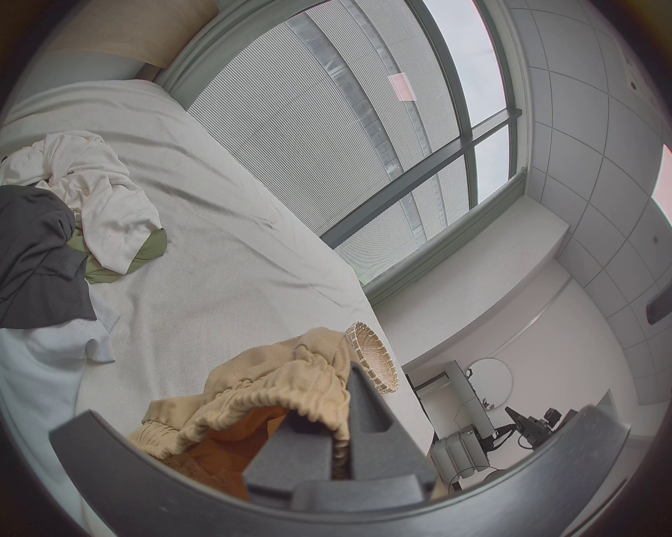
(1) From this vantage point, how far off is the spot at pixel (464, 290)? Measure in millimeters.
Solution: 1700mm.
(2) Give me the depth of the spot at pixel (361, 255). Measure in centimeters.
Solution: 168cm.
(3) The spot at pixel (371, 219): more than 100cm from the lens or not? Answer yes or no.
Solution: Yes.
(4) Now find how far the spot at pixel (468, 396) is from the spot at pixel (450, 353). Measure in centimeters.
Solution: 61cm.
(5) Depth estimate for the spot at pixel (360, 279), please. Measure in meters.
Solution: 1.88m.
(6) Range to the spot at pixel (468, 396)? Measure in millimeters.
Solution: 1517mm.
